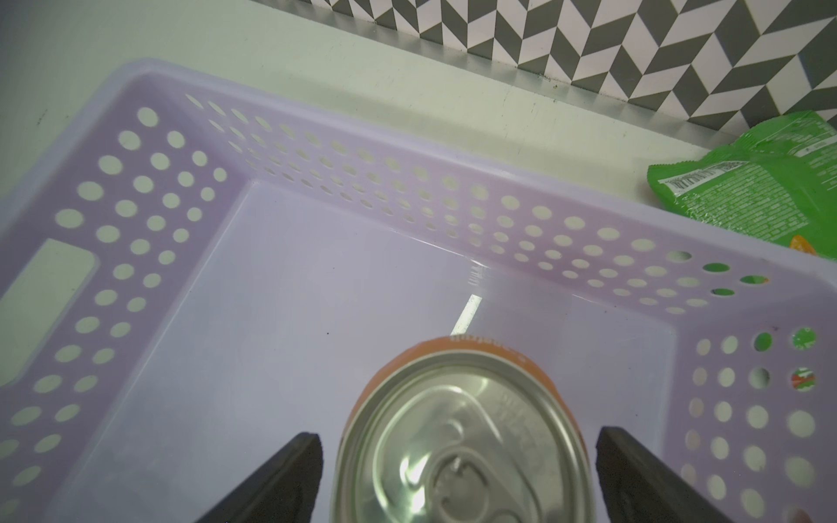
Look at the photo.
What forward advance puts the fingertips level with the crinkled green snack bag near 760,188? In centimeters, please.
I'd say 12.3 cm.

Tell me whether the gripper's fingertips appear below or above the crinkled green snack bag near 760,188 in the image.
The gripper's fingertips appear below the crinkled green snack bag near 760,188 in the image.

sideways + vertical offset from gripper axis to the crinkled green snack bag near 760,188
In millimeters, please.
It's 194 mm right and 53 mm up.

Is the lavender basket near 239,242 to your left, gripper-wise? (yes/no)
yes

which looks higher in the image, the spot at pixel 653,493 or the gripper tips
The gripper tips are higher in the image.

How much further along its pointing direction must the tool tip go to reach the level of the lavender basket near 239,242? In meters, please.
About 0.133 m.

